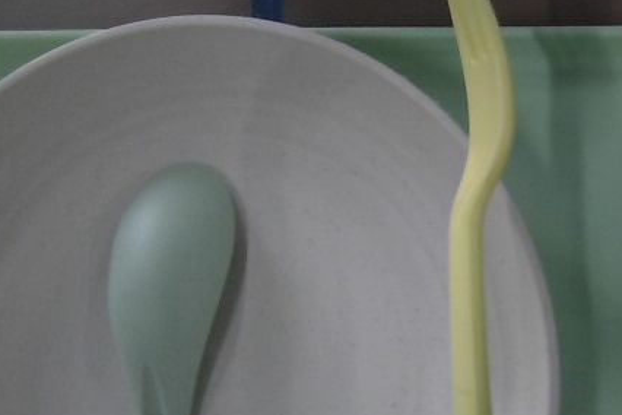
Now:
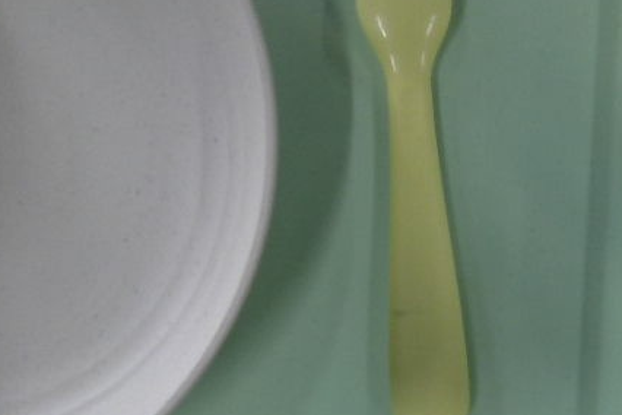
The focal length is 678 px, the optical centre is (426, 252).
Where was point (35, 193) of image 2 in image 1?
[294, 407]
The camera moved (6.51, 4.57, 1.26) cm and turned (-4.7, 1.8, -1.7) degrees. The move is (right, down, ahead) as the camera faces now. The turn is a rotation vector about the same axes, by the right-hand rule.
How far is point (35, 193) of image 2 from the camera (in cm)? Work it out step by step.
Same point in image 1: (294, 407)
Lens distortion: small
Without the rotation = (294, 407) rotated by (4.7, -1.8, 1.7) degrees = (270, 346)
Disparity in x = 270 - 35 = 235 px
Pixels from centre = 270 - 426 = -156 px
Depth = (focal length × move right - pixels from centre × move ahead) / disparity = (678 × 6.51 - (-156) × 1.26) / 235 = (4413.78 - (-196.56)) / 235 = 4610.34 / 235 = 19.6 cm
